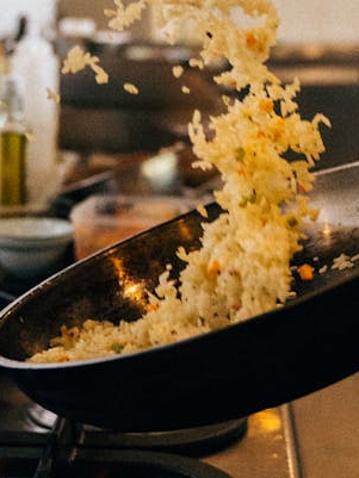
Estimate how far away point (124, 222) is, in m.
1.631
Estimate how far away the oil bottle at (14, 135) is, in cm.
195.5
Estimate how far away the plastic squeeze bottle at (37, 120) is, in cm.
233.2
